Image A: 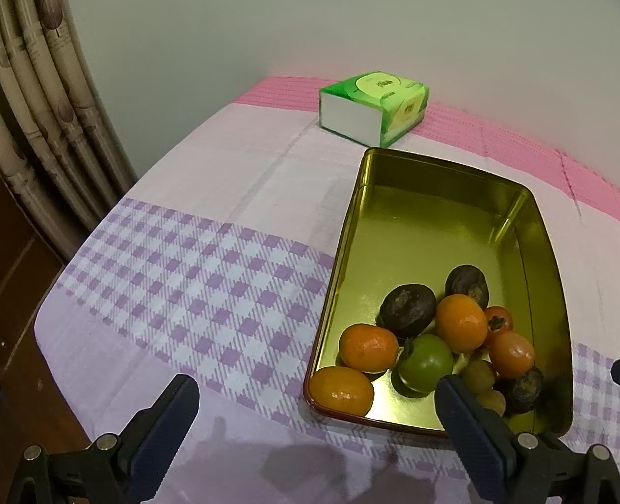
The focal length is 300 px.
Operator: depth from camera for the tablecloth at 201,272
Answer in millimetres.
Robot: The depth is 246 mm.
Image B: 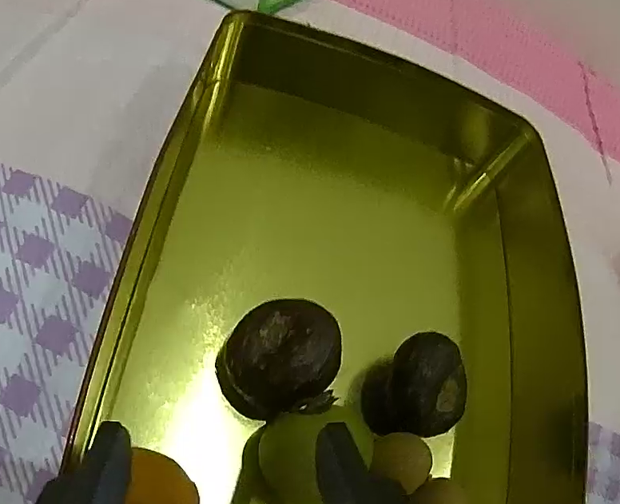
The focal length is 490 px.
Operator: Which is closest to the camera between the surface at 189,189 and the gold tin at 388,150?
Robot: That would be the surface at 189,189.
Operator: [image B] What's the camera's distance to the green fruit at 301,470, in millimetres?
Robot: About 137 mm from the camera.
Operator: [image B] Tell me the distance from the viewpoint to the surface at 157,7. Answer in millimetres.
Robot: Depth: 273 mm.
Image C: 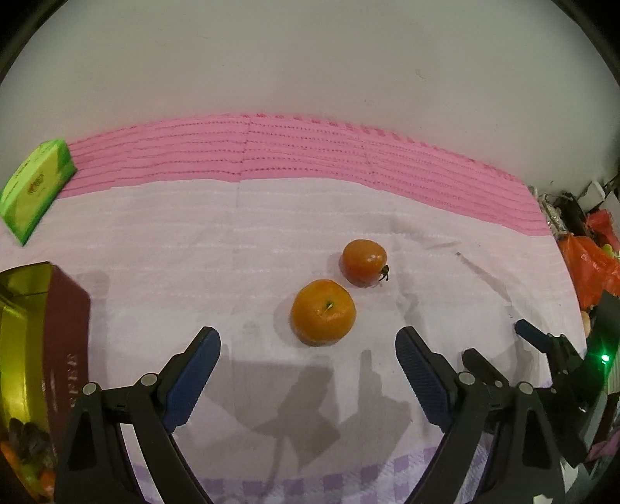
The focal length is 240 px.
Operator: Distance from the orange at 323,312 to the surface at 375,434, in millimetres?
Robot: About 94 mm apart.
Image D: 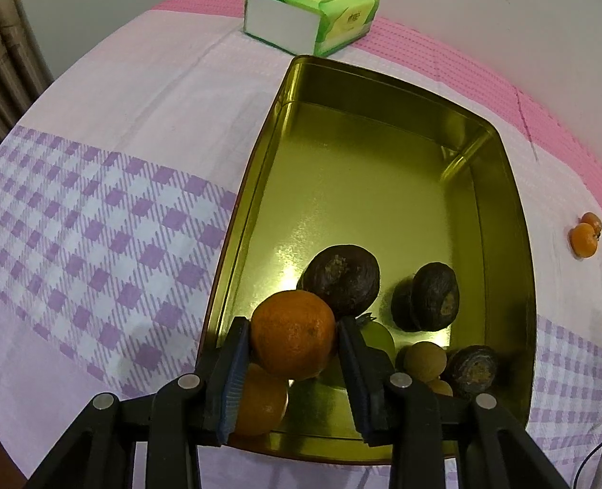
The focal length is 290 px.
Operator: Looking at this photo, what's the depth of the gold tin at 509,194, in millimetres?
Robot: Somewhere near 170 mm.
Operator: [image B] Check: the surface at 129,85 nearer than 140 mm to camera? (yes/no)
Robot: no
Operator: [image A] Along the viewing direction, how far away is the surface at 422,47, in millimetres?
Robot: That's 392 mm.
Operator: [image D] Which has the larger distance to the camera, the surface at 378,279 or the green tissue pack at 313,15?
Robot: Looks like the green tissue pack at 313,15.
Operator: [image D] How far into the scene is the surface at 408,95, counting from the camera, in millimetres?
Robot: It's roughly 193 mm from the lens.
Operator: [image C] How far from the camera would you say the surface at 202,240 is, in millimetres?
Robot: That's 174 mm.
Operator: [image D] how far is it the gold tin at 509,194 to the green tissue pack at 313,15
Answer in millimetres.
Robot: 220 mm or so.
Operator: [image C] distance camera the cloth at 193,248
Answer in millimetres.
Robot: 170 mm.
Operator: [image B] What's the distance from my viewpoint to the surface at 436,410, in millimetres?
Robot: Roughly 169 mm from the viewpoint.
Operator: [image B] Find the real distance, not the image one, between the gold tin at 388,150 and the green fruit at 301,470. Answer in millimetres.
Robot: Somewhere around 178 mm.
